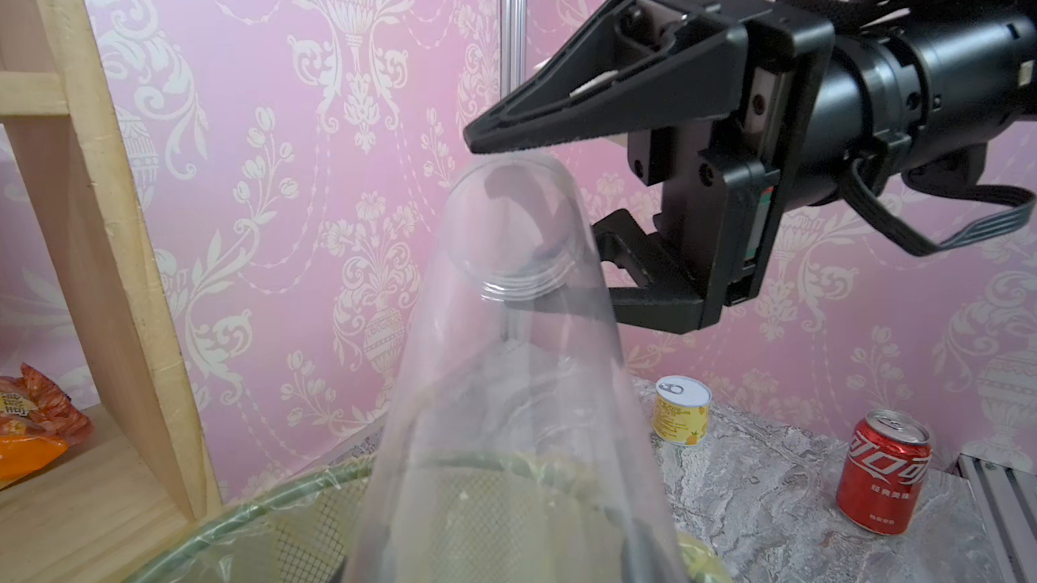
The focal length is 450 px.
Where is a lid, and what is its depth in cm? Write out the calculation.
Pixel: (680, 389)
Edge pixels: (658, 391), (710, 391)
Size in pixels = 710 - 658 = 52 px
True size ≈ 7.5 cm
Distance = focal length × true size / size in pixels = 450 × 7.5 / 52 = 64.9 cm
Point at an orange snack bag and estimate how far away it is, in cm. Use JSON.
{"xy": [5, 417], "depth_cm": 28.2}
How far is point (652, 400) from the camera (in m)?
0.72
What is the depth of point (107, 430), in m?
0.32
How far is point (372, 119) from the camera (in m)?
0.62
